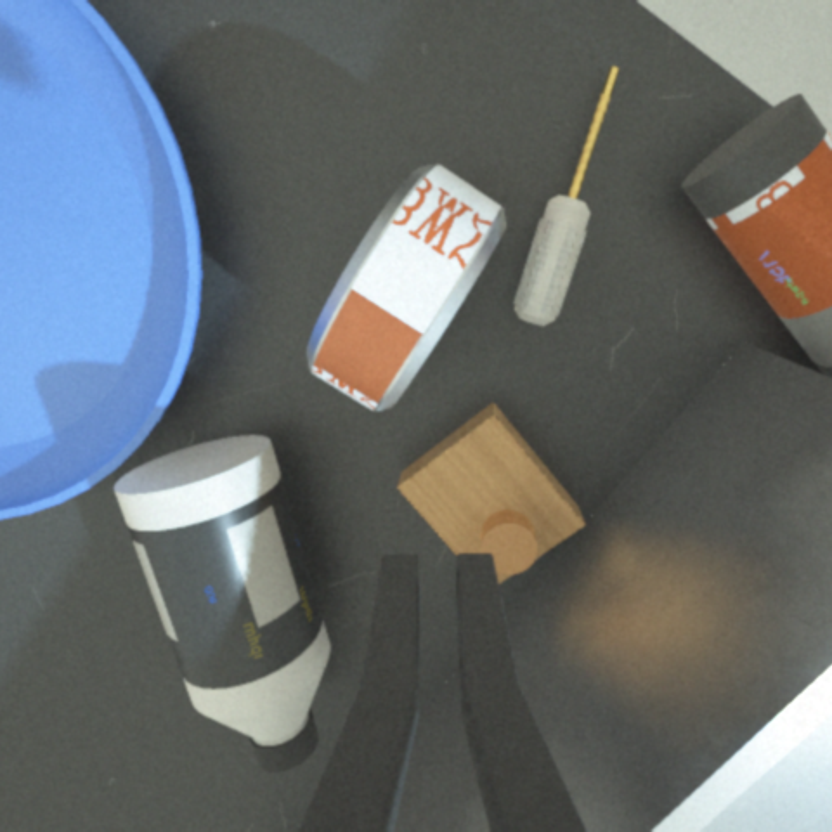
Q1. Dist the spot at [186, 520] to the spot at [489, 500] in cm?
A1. About 12.2cm

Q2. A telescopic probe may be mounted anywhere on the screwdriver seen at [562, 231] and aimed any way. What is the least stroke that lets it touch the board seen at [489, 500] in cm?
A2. About 4.0cm

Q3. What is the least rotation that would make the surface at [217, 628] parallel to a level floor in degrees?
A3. About 7 degrees

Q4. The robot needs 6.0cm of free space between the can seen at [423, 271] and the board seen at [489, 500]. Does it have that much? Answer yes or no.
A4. No

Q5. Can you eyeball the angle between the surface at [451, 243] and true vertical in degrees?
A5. About 56 degrees

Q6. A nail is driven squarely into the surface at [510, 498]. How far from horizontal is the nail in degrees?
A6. About 90 degrees

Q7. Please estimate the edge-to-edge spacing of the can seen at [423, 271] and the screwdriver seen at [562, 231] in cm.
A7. About 1.8cm

